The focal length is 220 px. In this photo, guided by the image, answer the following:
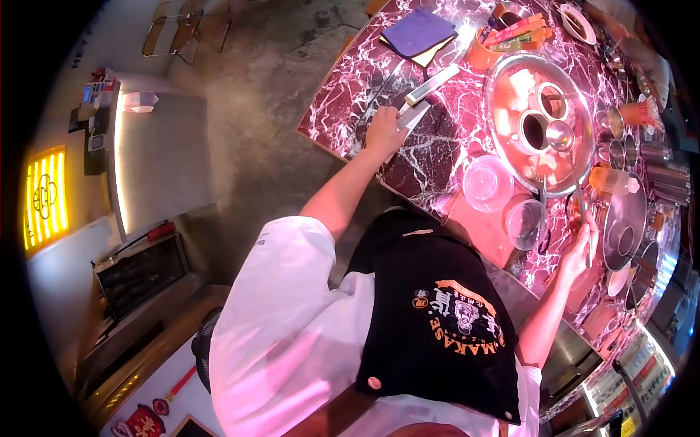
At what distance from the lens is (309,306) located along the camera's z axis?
22.1 centimetres

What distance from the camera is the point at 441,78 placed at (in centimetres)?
43.8

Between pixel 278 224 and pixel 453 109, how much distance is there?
496mm

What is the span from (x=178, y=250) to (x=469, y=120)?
2.709 metres

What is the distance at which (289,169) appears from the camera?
143.3cm

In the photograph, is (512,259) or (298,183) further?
(298,183)

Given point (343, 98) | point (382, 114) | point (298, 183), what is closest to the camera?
point (382, 114)

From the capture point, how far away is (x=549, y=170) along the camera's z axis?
0.511 metres

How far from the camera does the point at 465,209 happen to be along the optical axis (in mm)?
558

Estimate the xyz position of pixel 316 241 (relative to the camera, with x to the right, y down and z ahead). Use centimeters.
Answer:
(-8.0, 2.9, 33.8)

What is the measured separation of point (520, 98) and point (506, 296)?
1.394 metres

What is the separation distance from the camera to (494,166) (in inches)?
19.98

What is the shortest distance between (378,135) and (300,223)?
262mm

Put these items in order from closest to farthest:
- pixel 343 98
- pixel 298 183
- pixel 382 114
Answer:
pixel 382 114 < pixel 343 98 < pixel 298 183

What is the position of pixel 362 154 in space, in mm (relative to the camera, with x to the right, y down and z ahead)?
(-12, -144, 458)

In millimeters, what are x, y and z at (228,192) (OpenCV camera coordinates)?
(-1134, -243, 1548)

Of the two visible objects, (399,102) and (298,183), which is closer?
(399,102)

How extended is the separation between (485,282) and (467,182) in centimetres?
28.5

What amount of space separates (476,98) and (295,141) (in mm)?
1209

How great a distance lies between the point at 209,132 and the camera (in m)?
1.444

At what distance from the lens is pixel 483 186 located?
52.5cm

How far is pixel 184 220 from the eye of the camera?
180.1 cm
